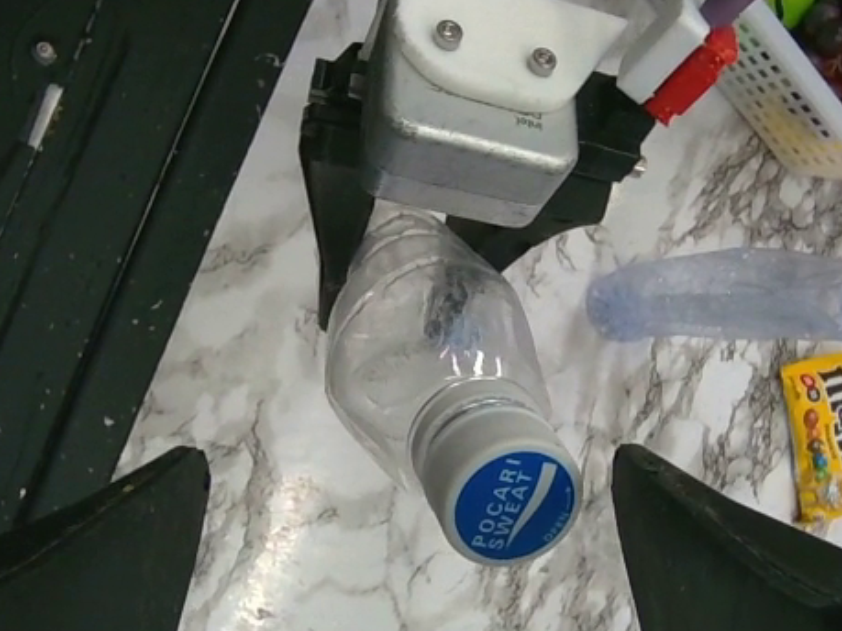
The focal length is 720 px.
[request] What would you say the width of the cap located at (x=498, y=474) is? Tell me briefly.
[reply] The estimated width of the cap located at (x=498, y=474) is 2.8 cm.
